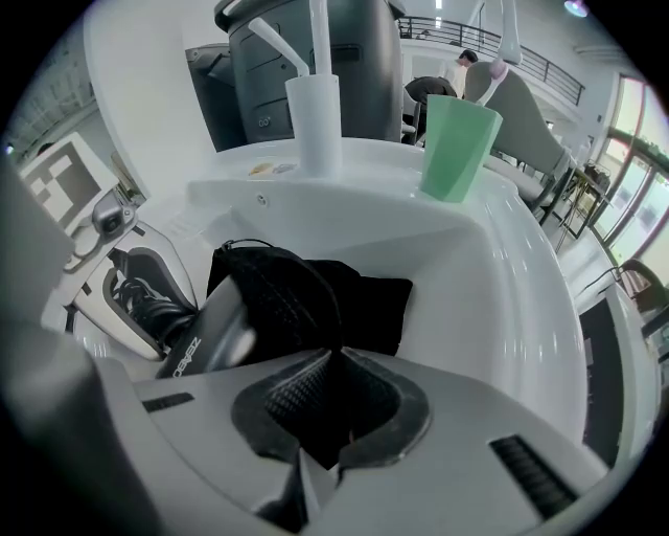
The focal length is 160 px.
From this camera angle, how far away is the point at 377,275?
22.2 centimetres

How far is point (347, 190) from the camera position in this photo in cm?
16.1

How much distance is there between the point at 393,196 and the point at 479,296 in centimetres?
11.8

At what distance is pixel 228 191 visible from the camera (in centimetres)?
24.2

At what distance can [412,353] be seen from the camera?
0.143m

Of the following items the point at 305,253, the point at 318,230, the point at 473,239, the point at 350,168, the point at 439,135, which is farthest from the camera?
the point at 305,253

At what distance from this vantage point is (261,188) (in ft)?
0.690

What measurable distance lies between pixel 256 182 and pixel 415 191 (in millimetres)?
219

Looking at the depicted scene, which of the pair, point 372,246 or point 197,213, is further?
point 197,213

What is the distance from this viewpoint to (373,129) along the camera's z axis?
35.5 cm

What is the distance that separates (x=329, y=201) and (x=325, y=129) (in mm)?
80

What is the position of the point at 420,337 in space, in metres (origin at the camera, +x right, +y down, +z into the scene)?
(0.086, 0.071, 0.143)

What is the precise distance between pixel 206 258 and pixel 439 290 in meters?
0.361

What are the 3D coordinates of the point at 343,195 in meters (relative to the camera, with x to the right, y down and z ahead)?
(0.007, -0.082, 0.167)

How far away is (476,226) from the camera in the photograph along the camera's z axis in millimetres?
117

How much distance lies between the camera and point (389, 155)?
17.9cm

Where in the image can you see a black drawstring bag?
(314, 293)

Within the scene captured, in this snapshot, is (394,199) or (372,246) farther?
(372,246)
